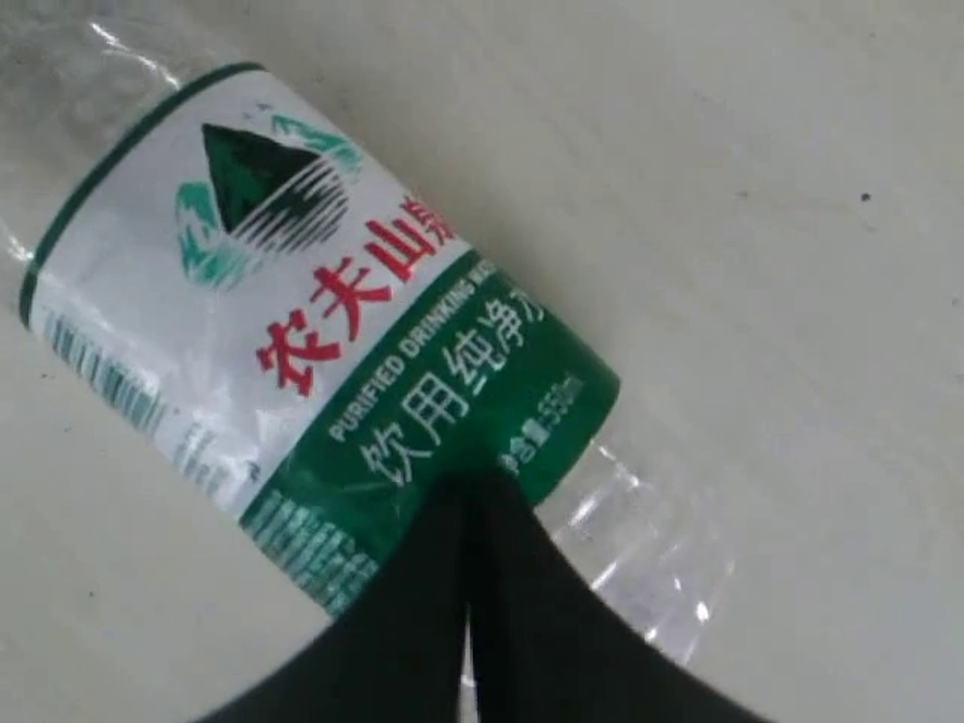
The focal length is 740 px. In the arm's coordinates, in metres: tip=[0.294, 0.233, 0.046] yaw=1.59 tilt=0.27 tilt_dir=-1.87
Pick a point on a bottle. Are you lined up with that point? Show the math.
Bottle: pixel (276, 309)
Where the gripper would land: (530, 412)
Offset right in the picture ≈ -0.034 m
Offset up in the picture ≈ 0.033 m
Picture right, in the arm's axes = (cos(yaw), sin(yaw)) = (cos(1.59), sin(1.59)) = (-0.019, 1.000)
Picture up, in the arm's axes = (-sin(yaw), cos(yaw)) = (-1.000, -0.019)
Move = offset right × picture right + offset up × picture up = -0.034 × (-0.019, 1.000) + 0.033 × (-1.000, -0.019) = (-0.032, -0.035) m
Target = tip + move = (0.294, 0.233) + (-0.032, -0.035) = (0.262, 0.198) m
Distance to move = √((-0.032)² + (-0.035)²) = 0.047 m
Lined up (within 0.02 m)? 0.047 ≥ 0.02, so no
